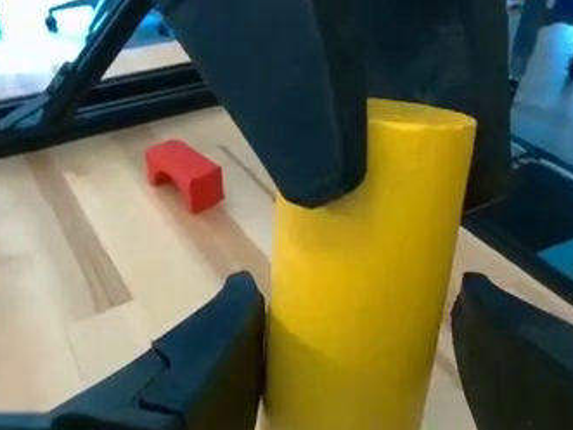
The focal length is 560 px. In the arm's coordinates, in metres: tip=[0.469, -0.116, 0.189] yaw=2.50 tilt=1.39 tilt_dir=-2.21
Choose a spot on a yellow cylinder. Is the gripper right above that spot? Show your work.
Yellow cylinder: pixel (362, 250)
Where the gripper would land: (356, 304)
Error right in the image ≈ -0.001 m
Error up in the image ≈ -0.018 m (measured parallel to the ground, though from here the point appears above the landing spot)
Image right, in the arm's axes = (cos(yaw), sin(yaw)) = (cos(2.50), sin(2.50)) = (-0.801, 0.598)
Image up, in the arm's axes = (-sin(yaw), cos(yaw)) = (-0.598, -0.801)
Move = error right × image right + error up × image up = -0.001 × (-0.801, 0.598) + (-0.018) × (-0.598, -0.801) = (0.012, 0.014) m
New position = tip + move = (0.469, -0.116) + (0.012, 0.014) = (0.481, -0.102) m
Distance to move = √(0.012² + 0.014²) = 0.018 m
Lined up (within 0.02 m)? 0.018 < 0.02, so yes
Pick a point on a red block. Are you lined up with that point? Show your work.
Red block: pixel (179, 167)
Where the gripper would land: (356, 304)
Error right in the image ≈ -0.107 m
Error up in the image ≈ 0.285 m
Image right, in the arm's axes = (cos(yaw), sin(yaw)) = (cos(2.50), sin(2.50)) = (-0.801, 0.598)
Image up, in the arm's axes = (-sin(yaw), cos(yaw)) = (-0.598, -0.801)
Move = error right × image right + error up × image up = -0.107 × (-0.801, 0.598) + 0.285 × (-0.598, -0.801) = (-0.085, -0.292) m
New position = tip + move = (0.469, -0.116) + (-0.085, -0.292) = (0.384, -0.408) m
Distance to move = √((-0.085)² + (-0.292)²) = 0.304 m
Lined up (within 0.02 m)? 0.304 ≥ 0.02, so no
